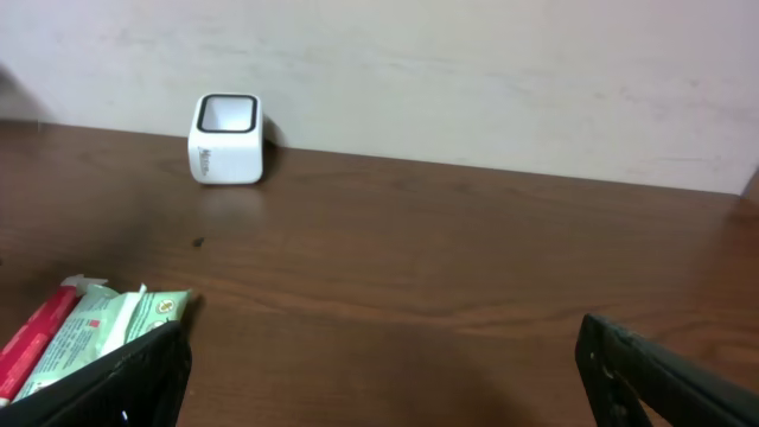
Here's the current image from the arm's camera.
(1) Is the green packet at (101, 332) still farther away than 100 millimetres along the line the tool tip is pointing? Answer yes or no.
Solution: yes
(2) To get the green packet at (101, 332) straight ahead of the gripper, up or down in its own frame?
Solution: down
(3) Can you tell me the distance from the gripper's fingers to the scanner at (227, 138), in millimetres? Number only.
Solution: 436
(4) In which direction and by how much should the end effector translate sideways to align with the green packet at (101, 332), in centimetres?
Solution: left: 18.7
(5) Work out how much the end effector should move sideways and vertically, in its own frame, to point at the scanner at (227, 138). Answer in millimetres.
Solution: left: 185, down: 42
